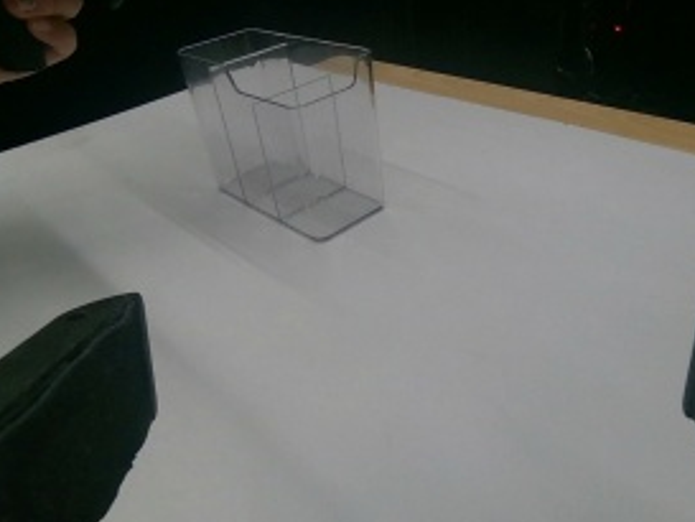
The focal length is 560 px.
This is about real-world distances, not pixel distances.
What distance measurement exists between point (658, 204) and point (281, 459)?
272mm

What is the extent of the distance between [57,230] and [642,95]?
173.6 centimetres

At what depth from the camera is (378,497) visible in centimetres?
20.0

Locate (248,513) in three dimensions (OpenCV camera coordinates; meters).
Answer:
(-0.036, 0.093, 0.202)

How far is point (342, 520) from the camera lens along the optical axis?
19.5 centimetres

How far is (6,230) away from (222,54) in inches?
7.94

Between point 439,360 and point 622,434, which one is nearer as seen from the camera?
point 622,434

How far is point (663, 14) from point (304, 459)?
5.766ft

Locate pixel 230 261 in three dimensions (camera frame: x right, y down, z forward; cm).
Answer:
(-7.1, 0.0, 34.2)

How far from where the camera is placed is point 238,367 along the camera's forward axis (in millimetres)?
264

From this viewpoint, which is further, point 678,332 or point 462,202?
point 462,202

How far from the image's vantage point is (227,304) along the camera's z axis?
30.6cm

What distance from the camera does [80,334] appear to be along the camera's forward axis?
75 mm

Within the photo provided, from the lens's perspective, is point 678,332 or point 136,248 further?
point 136,248

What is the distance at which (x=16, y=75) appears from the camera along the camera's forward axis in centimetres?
33.1

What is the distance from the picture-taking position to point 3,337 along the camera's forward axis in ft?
1.00

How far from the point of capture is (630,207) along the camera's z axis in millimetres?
336
